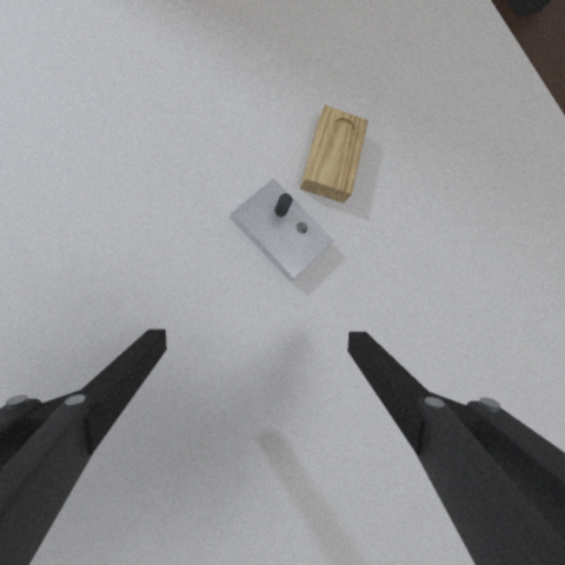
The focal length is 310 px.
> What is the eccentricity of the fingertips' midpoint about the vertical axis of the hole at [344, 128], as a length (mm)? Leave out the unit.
167
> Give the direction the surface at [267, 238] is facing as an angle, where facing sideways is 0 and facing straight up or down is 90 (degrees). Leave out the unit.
89
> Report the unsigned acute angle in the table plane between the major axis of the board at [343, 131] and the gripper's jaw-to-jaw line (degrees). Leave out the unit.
75
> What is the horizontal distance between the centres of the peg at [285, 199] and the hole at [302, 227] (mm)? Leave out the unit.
19
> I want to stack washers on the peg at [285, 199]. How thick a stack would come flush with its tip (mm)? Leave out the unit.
16
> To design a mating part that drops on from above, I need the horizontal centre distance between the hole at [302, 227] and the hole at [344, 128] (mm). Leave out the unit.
84
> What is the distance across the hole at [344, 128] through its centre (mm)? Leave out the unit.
17
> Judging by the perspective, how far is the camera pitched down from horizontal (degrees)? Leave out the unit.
74
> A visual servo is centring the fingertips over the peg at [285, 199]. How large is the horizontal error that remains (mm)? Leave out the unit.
90
